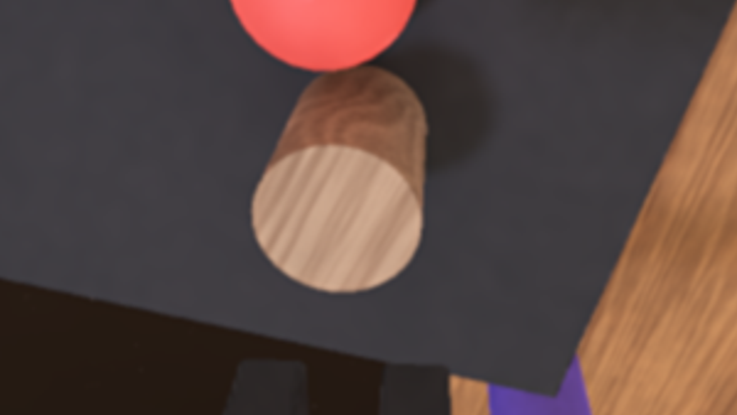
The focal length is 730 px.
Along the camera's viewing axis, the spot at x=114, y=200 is 29.7 cm out.
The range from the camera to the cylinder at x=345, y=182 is 20.6 cm.
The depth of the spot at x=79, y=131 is 28.3 cm.
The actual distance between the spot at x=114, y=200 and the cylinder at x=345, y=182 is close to 13.2 cm.
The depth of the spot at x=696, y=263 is 99.7 cm.
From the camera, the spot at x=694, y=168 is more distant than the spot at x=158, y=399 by 22.9 cm.
